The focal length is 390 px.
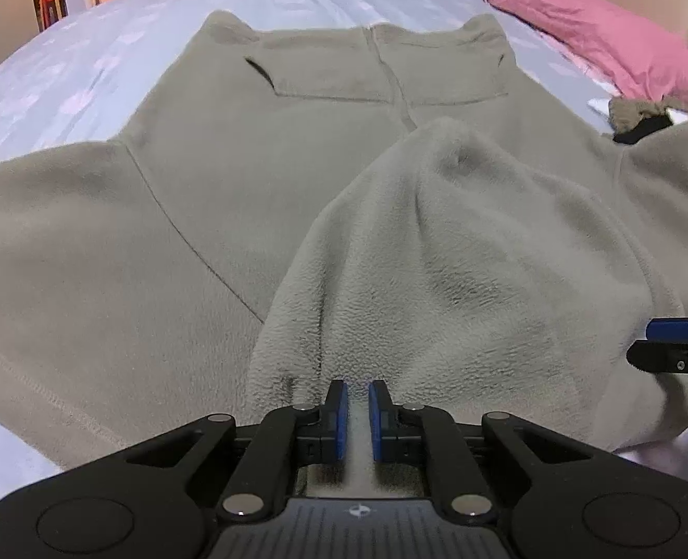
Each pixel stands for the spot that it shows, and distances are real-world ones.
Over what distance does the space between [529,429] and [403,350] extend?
77 mm

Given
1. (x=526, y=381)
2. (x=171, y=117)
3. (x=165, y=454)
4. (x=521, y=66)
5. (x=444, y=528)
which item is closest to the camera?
(x=444, y=528)

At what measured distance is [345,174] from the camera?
27.0 centimetres

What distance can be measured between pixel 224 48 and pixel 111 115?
14.7 centimetres

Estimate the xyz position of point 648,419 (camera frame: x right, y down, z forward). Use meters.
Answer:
(0.172, 0.076, 0.160)

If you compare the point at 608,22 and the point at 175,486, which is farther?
the point at 608,22

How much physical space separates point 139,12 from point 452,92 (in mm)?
819

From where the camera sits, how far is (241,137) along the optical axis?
0.933ft

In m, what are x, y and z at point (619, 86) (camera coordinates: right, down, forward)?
(0.572, -0.419, 0.597)

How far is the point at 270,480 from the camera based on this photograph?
2.65 inches

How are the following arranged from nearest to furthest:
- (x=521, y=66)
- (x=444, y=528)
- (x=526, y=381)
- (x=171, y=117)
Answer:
(x=444, y=528) < (x=526, y=381) < (x=171, y=117) < (x=521, y=66)

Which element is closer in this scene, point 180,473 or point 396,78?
point 180,473

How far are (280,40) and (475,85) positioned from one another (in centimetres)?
25.3

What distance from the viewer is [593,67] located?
25.61 inches

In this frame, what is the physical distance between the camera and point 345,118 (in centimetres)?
32.1

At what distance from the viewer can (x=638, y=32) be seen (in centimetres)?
59.2

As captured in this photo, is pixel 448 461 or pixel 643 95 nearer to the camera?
pixel 448 461

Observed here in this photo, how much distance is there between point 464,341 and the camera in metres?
0.160

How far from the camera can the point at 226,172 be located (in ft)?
0.841

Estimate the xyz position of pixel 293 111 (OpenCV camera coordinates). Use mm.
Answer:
(-45, -148, 320)

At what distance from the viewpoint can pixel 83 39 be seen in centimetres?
58.5

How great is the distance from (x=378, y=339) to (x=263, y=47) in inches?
16.32

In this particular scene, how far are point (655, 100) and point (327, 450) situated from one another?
89.9cm
